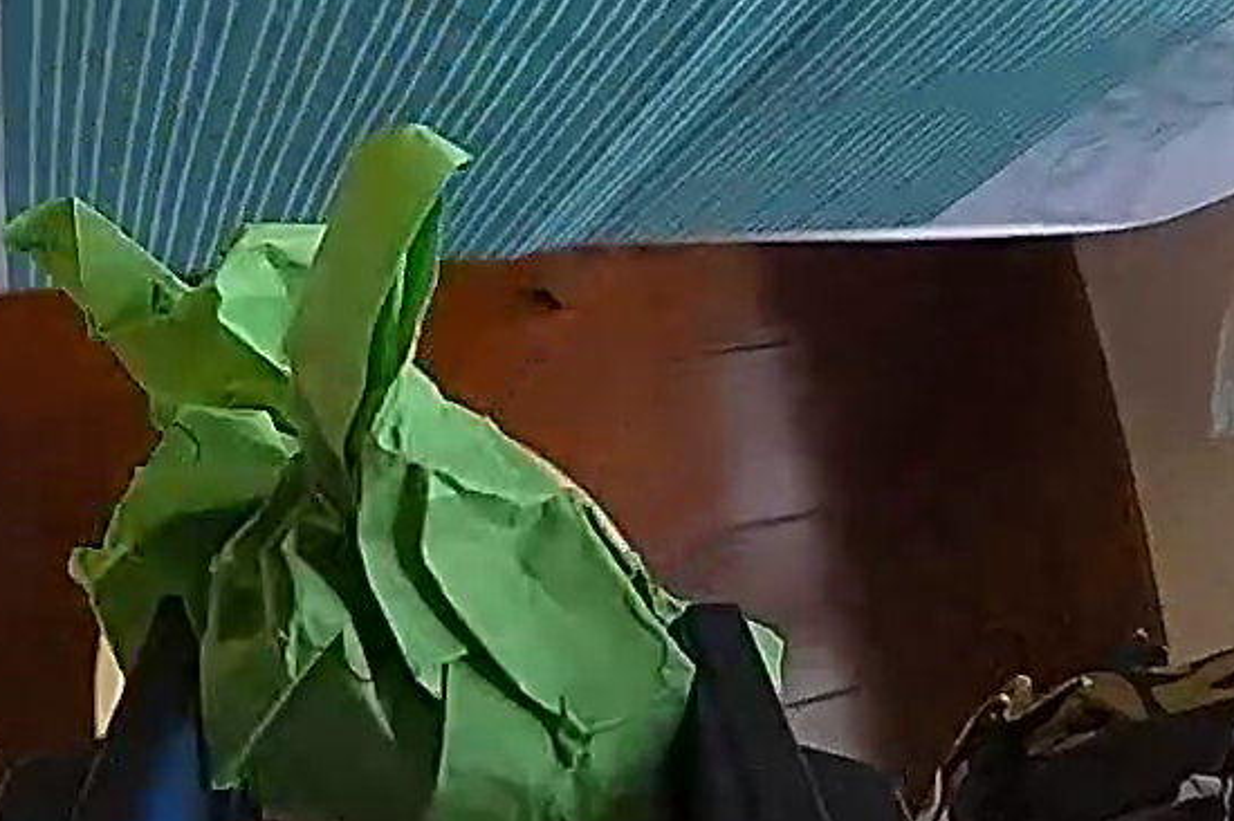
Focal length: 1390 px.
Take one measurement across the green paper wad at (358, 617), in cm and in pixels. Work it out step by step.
Physical size ≈ 3.6 cm
Endpoints: (202, 691), (596, 506)
Apparent size = √((596 − 202)² + (691 − 506)²) = 435 px
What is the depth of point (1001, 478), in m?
0.938
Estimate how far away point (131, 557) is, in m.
0.115
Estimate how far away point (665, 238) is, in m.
0.313
